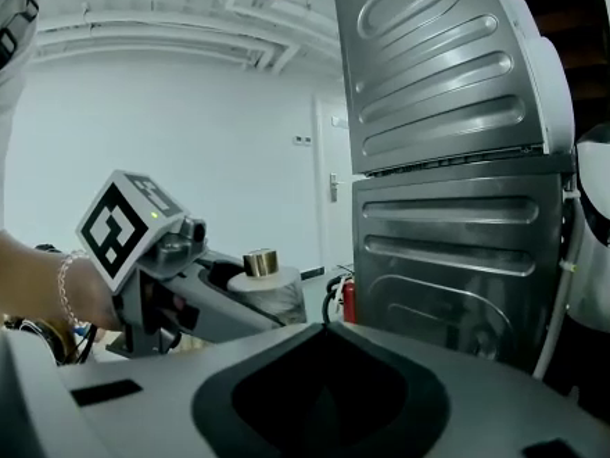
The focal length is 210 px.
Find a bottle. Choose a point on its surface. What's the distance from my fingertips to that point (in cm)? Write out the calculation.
Where the fingertips would meet: at (314, 321), depth ≈ 10.7 cm
Bottle: at (255, 272), depth ≈ 17.2 cm
Ahead = object depth - fingertip depth = 17.2 - 10.7 = 6.5 cm
Right of the fingertips ≈ -5.4 cm
Down from the fingertips ≈ -1.0 cm
Distance = sqrt(ahead^2 + right^2 + down^2) = sqrt(6.5^2 + (-5.4)^2 + (-1.0)^2) = 8.5 cm
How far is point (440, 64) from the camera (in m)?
0.347
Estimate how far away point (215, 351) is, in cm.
6.8
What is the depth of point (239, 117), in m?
1.722
